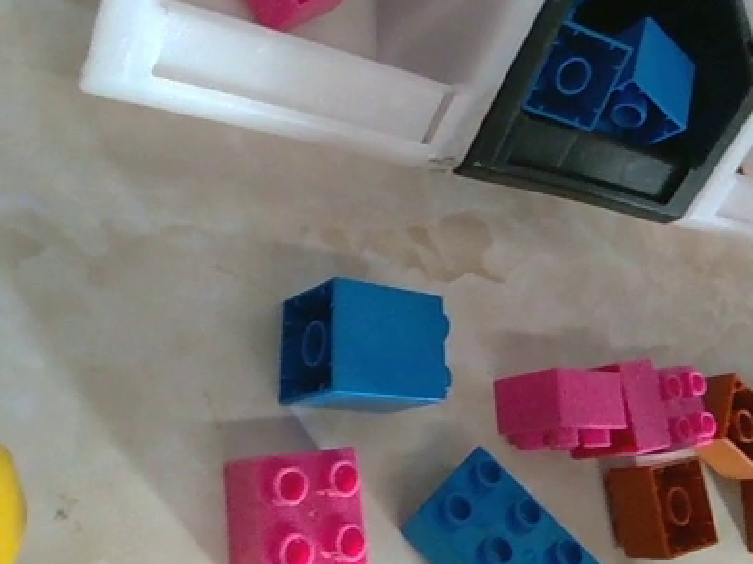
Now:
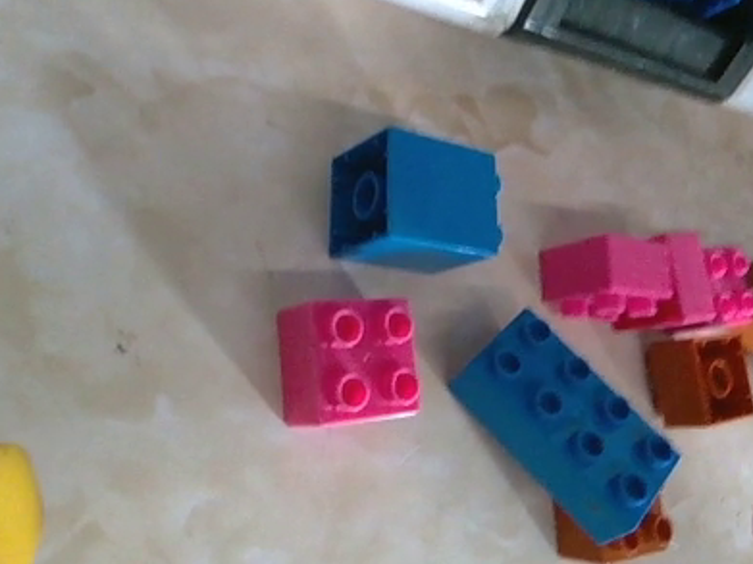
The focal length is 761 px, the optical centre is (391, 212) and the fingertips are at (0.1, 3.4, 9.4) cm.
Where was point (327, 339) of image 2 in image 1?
[272, 498]
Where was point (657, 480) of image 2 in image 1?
out of view
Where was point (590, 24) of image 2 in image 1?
[538, 158]
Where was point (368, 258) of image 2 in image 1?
[318, 405]
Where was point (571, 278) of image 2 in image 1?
[524, 411]
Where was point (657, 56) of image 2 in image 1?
[608, 183]
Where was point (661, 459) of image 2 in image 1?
out of view
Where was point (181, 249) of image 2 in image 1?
[128, 405]
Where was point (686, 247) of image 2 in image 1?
[639, 373]
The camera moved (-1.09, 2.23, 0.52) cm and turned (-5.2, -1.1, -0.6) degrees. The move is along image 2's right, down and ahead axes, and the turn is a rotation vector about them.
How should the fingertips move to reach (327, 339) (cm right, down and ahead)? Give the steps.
Match in image 1: (272, 498)
Lens distortion: small
Corrected for the turn = (272, 498) rotated by (5.2, 1.1, 0.6) degrees = (288, 420)
Disparity in y = 420 - 339 = 81 px
Pixels from centre = 420 - 212 = 208 px
Depth = (focal length * move down - pixels from centre * move ahead) / disparity = (761 * 2.23 - 208 * 0.52) / 81 = (1697.03 - 108.16) / 81 = 1588.87 / 81 = 19.6 cm
Right of the camera = (x - centre x) * depth / focal length = (327 - 391) * 19.6 / 761 = -1.6 cm
Down from the camera = (y - centre y) * depth / focal length = (339 - 212) * 19.6 / 761 = 3.3 cm
Offset = (right, down, depth) - fingertips = (-1.6, 3.3, 19.6) - (0.1, 3.4, 9.4) = (-1.7, -0.1, 10.2) cm
Between the fingers? no
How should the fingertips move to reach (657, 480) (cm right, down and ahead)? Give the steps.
Match in image 1: out of view, so can't triangulate
Estimated depth ≈ 21.8 cm
Right of the camera = (x - centre x) * depth / focal length = (657 - 391) * 21.8 / 761 = 7.6 cm
Down from the camera = (y - centre y) * depth / focal length = (480 - 212) * 21.8 / 761 = 7.7 cm
Offset = (right, down, depth) - fingertips = (7.6, 7.7, 21.8) - (0.1, 3.4, 9.4) = (7.5, 4.3, 12.4) cm
Between the fingers? no
